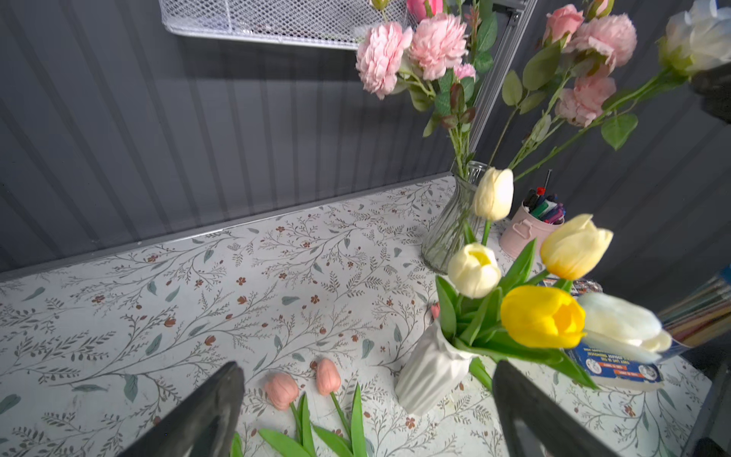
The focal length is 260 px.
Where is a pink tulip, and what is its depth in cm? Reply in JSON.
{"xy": [283, 389], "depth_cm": 33.9}
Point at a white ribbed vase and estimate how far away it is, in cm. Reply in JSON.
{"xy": [438, 365], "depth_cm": 27.6}
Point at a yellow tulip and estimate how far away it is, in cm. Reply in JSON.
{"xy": [541, 315], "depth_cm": 13.9}
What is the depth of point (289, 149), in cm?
57.2
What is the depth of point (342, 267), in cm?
53.6
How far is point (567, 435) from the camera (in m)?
0.062
